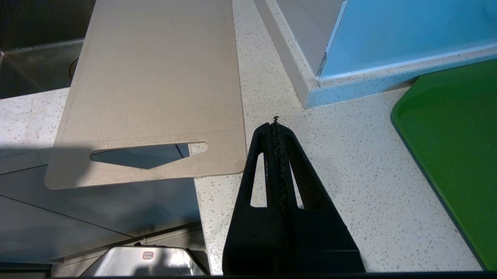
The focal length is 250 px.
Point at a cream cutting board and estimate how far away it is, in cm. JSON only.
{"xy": [155, 78], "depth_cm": 38.6}
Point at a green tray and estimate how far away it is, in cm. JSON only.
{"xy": [454, 155], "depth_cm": 33.6}
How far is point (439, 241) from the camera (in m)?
0.285
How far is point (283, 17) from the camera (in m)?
0.383
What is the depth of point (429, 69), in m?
0.364
